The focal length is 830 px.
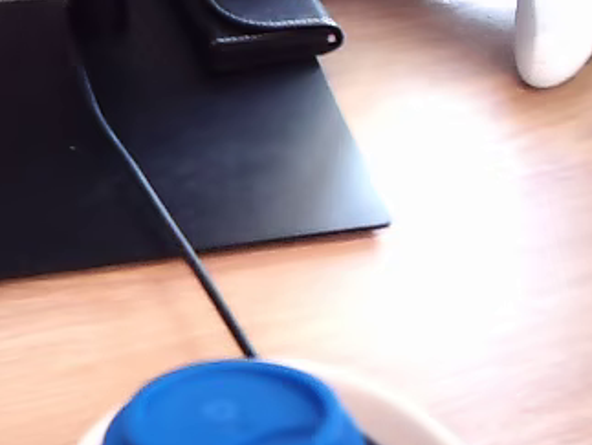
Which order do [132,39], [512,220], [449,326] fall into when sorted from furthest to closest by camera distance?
[132,39], [512,220], [449,326]

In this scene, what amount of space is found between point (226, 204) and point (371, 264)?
57 mm

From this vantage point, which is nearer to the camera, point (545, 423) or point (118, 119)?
point (545, 423)

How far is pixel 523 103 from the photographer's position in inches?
15.04

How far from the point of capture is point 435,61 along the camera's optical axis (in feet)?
1.317

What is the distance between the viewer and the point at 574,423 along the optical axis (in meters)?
0.262

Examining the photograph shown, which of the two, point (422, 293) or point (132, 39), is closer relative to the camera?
point (422, 293)

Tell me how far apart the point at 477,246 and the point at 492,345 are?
0.046 m

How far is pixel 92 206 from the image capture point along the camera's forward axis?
11.87 inches

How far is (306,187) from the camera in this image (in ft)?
1.050

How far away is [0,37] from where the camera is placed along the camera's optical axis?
37.3 centimetres

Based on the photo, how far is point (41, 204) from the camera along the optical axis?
0.300 m

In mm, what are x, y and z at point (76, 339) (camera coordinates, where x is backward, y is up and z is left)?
(-264, -38, 72)

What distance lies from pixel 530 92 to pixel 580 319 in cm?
13.2

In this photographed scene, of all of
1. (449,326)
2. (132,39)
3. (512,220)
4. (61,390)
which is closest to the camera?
(61,390)

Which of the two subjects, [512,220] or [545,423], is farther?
[512,220]

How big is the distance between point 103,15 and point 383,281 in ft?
0.596

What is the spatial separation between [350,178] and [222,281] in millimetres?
71

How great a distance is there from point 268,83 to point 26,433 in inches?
7.50

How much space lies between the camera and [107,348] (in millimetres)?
263

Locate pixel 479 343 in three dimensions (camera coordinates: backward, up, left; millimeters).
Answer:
(-281, -40, -60)

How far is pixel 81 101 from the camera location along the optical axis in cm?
34.5

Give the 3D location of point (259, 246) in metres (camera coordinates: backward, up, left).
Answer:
(-0.302, -0.009, 0.013)
